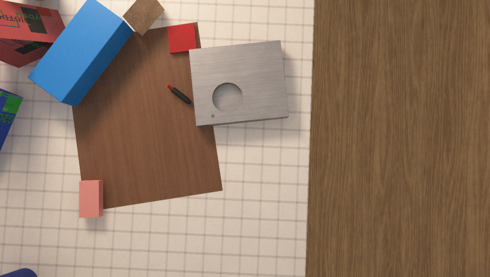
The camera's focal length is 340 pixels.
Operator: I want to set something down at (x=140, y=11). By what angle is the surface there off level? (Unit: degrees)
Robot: around 71°
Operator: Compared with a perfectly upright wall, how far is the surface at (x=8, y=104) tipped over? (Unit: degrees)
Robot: around 0°
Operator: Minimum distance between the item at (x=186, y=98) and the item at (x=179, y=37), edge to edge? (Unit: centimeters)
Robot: around 6 cm
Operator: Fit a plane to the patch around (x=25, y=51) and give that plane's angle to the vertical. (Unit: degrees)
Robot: around 0°
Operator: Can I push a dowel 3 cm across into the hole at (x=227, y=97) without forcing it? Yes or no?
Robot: yes
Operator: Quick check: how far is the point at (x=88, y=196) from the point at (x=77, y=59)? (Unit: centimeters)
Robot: around 23 cm
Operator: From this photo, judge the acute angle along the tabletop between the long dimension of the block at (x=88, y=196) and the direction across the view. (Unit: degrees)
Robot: around 89°
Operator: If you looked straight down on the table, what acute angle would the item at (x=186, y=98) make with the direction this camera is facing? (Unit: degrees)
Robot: around 49°
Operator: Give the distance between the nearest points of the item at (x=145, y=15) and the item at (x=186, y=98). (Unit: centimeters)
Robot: around 10 cm
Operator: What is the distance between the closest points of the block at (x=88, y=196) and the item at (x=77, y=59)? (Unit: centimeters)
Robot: around 13 cm
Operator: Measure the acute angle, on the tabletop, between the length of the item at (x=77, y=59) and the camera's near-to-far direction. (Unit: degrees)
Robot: around 40°
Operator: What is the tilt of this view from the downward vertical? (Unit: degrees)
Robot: around 3°
